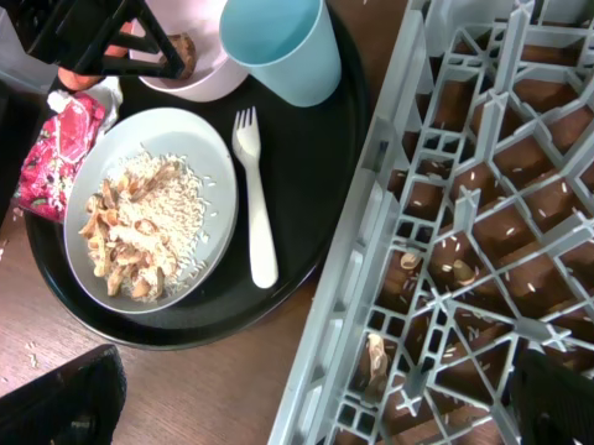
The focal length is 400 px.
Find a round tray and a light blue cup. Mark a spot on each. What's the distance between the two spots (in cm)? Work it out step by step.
Round tray: at (311, 136), depth ≈ 33.6 cm
Light blue cup: at (275, 31), depth ≈ 31.4 cm
Difference in the image plane ≈ 8.3 cm
Depth difference = 33.6 − 31.4 = 2.2 cm
Total distance = √(difference in the image plane² + depth difference²) = √(8.3² + 2.2²) = 8.6 cm
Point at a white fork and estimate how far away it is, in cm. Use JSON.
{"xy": [245, 127], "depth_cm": 34.7}
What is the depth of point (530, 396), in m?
0.085
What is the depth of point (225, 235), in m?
0.339
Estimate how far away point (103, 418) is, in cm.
8.6
